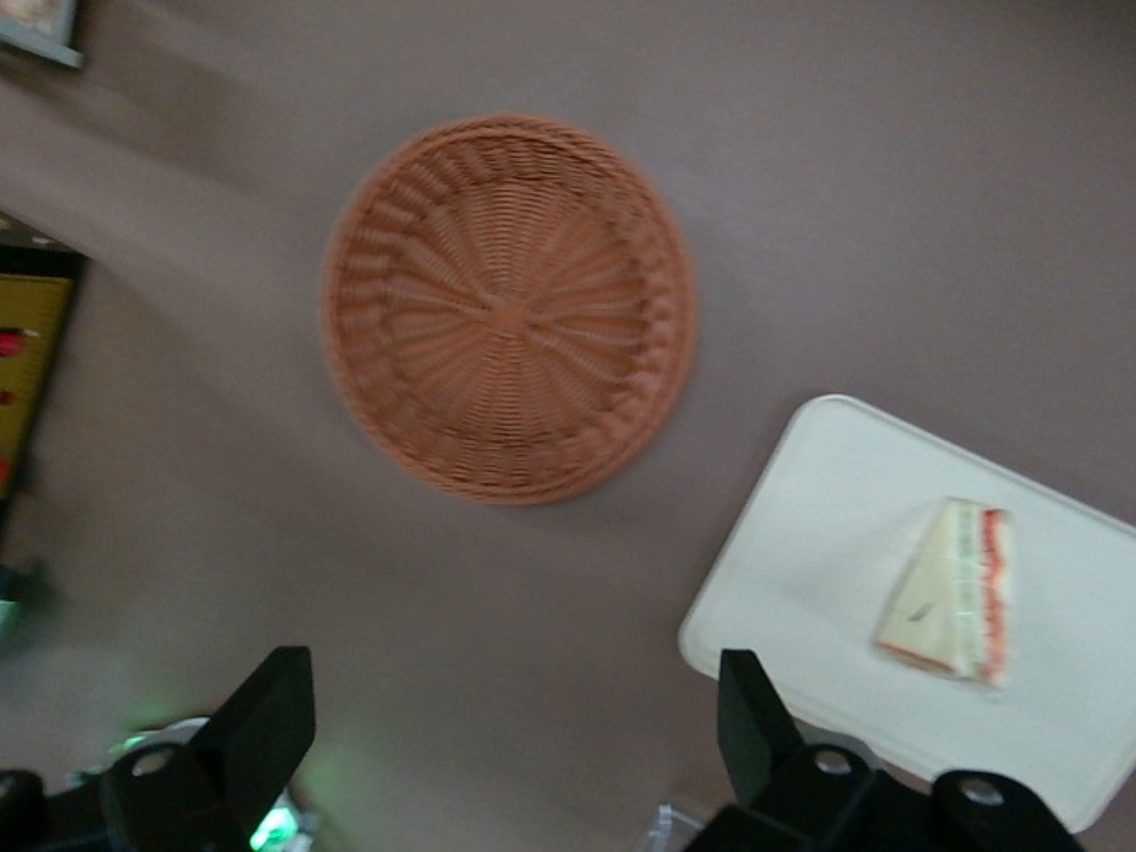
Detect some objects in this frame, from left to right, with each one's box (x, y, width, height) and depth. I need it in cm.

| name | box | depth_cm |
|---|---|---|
| yellow and black box | [0, 211, 85, 309] | 58.1 |
| round wicker basket | [323, 115, 373, 389] | 56.2 |
| white plastic tray | [680, 396, 456, 436] | 58.0 |

